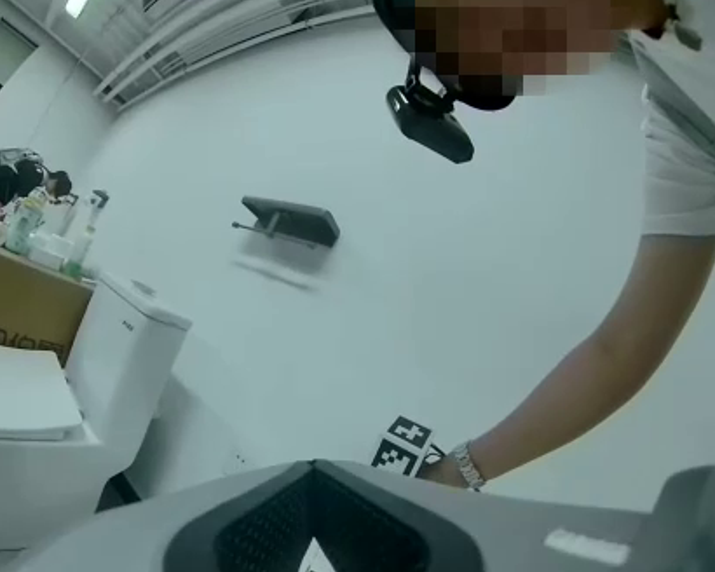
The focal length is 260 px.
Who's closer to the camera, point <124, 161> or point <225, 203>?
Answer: point <225, 203>
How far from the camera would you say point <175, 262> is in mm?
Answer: 841 millimetres
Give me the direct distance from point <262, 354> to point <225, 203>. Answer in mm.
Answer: 606 millimetres
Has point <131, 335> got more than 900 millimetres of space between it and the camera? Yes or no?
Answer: no
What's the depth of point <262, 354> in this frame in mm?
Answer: 610 millimetres
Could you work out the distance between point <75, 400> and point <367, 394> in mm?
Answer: 741 millimetres
